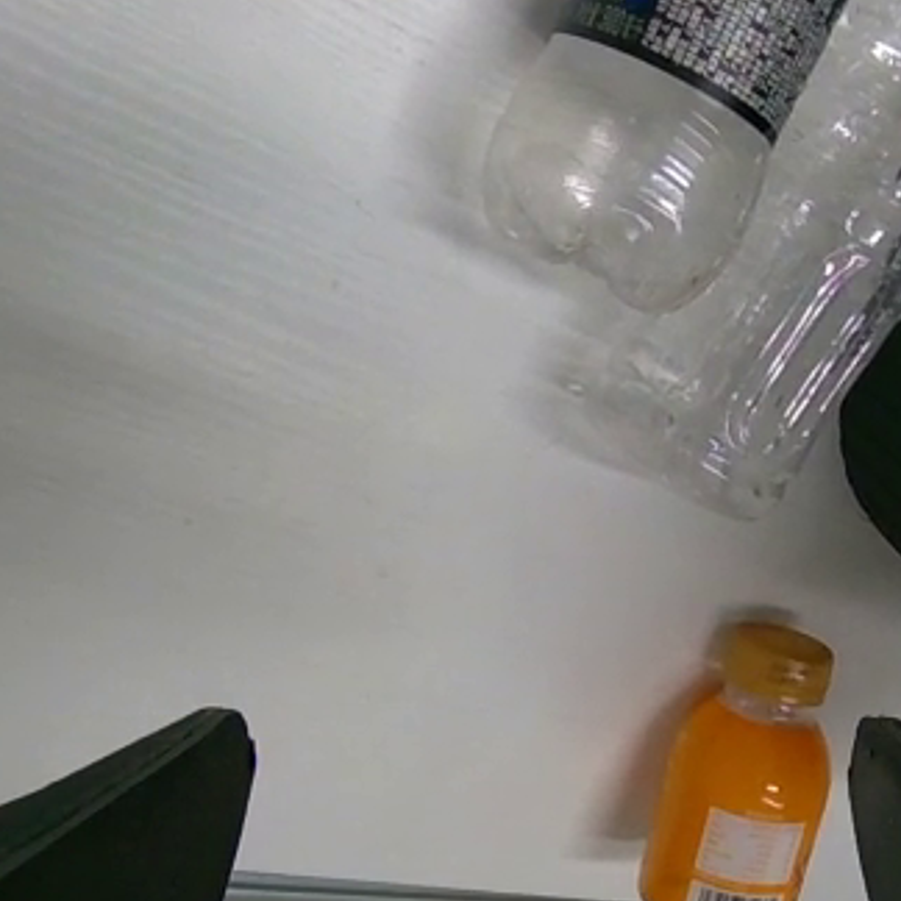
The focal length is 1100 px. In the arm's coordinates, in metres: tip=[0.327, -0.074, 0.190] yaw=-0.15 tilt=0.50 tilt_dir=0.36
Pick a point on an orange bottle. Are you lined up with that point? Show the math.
Orange bottle: at (738, 818)
Where the gripper would land: (269, 299)
Offset right in the picture: about 0.124 m
Offset up in the picture: about -0.199 m
Picture right, in the arm's axes = (cos(yaw), sin(yaw)) = (cos(-0.15), sin(-0.15)) = (0.989, -0.149)
Picture up, in the arm's axes = (-sin(yaw), cos(yaw)) = (0.149, 0.989)
Move = offset right * picture right + offset up * picture up = 0.124 * (0.989, -0.149) + (-0.199) * (0.149, 0.989) = (0.093, -0.215) m
New position = tip + move = (0.327, -0.074) + (0.093, -0.215) = (0.420, -0.289) m
Distance to move = sqrt(0.093^2 + (-0.215)^2) = 0.234 m
Lined up (within 0.02 m)? 0.234 >= 0.02, so no
